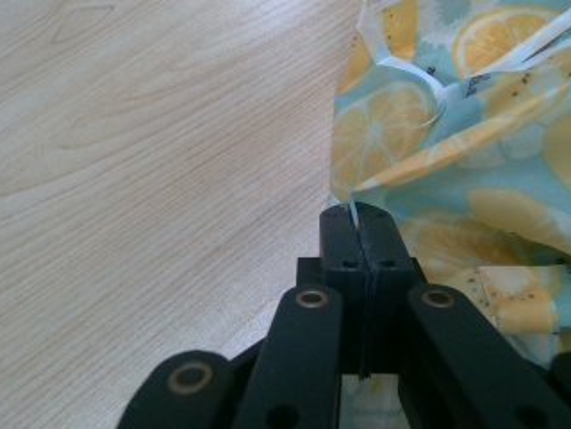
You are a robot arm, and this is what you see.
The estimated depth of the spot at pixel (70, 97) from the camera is 16.7 centimetres.
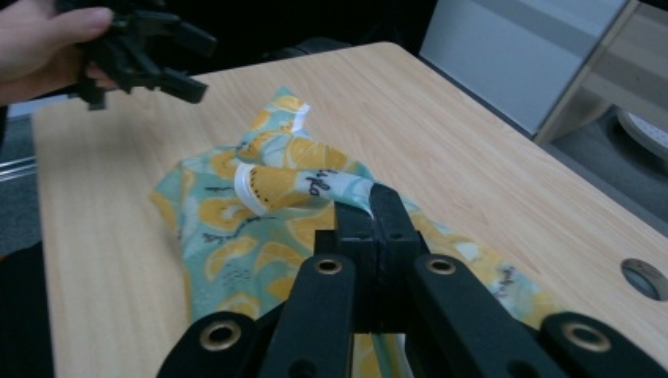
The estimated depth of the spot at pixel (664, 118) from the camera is 107.6 centimetres.
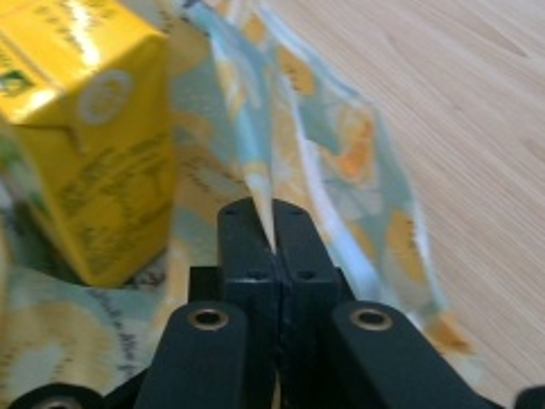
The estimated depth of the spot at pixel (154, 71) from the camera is 11.6 centimetres.
